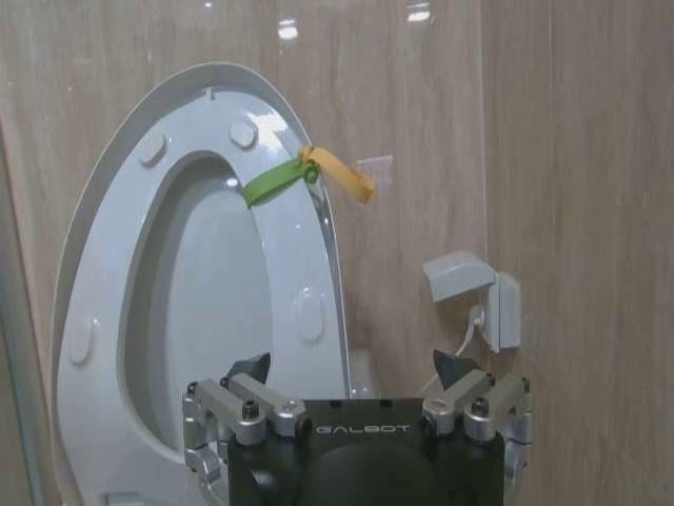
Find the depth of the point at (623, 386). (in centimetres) approx. 36.9 cm
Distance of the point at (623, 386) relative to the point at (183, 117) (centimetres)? approx. 59.5 cm
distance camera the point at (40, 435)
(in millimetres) approx. 821 mm
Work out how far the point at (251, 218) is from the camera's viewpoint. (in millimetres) approx. 480 mm
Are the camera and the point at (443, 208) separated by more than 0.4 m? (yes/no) yes
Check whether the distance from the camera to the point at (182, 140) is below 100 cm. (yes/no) yes
